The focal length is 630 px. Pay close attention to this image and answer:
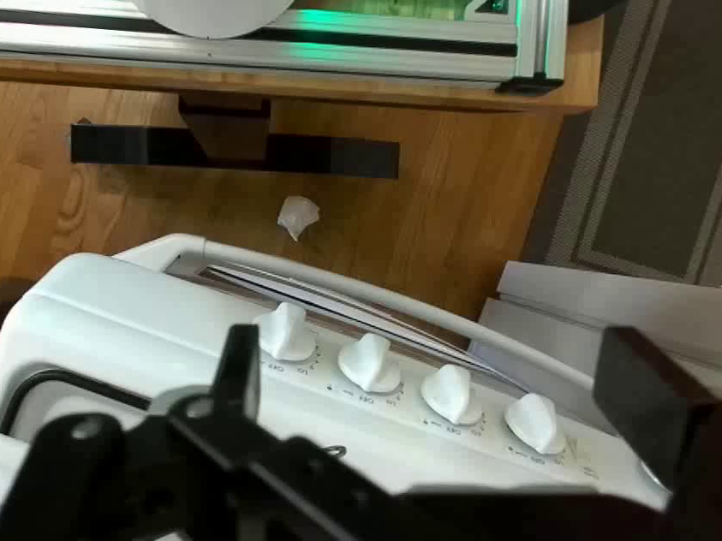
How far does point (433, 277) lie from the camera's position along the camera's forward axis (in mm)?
1400

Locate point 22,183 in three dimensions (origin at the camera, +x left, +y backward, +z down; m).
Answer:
(0.698, -1.245, -0.180)

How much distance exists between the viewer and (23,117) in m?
1.238

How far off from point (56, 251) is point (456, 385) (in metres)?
1.064

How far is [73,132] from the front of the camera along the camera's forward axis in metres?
1.183

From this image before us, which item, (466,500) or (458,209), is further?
(458,209)

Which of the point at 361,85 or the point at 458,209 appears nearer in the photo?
the point at 361,85

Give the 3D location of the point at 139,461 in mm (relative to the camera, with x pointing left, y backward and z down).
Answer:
(39, -106, 33)

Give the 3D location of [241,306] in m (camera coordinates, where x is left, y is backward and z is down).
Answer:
(0.097, -0.499, 0.029)

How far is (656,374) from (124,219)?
4.196 feet

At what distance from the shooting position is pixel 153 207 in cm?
129.0

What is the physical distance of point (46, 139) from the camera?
4.092 ft

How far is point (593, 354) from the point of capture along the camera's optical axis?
0.926 metres

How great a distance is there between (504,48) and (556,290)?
685mm

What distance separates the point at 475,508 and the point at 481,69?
0.442 m

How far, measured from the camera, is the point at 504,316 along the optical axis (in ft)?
4.189

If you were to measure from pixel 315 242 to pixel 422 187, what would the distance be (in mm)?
262

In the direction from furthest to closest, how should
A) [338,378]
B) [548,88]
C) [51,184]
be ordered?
[51,184] → [548,88] → [338,378]

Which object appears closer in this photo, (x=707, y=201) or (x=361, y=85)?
(x=361, y=85)

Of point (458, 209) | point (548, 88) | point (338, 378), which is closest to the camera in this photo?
point (338, 378)

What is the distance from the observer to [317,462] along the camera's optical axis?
0.300 feet

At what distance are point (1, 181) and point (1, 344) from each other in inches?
40.36

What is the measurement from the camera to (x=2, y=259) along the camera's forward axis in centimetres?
124.8
